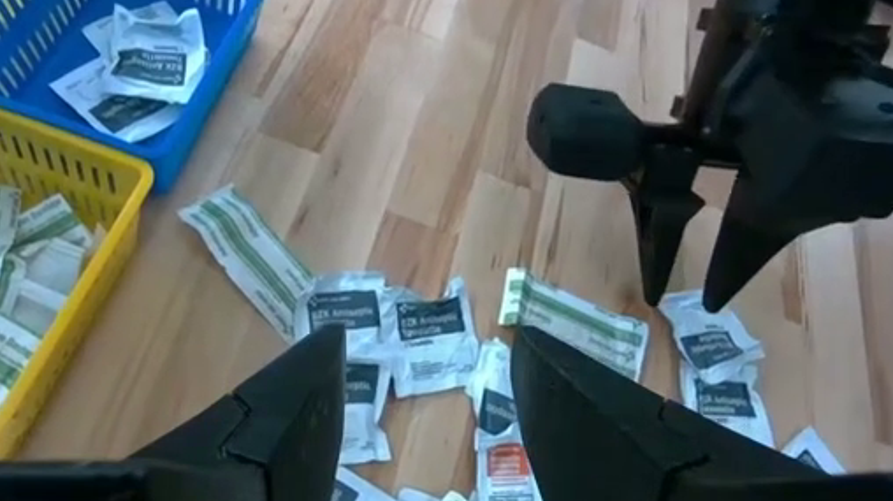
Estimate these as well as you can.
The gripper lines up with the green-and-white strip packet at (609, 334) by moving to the right.
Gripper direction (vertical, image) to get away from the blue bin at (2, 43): down.
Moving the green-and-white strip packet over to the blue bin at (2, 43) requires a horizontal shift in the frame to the left.
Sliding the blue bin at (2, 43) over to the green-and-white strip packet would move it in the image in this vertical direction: down.
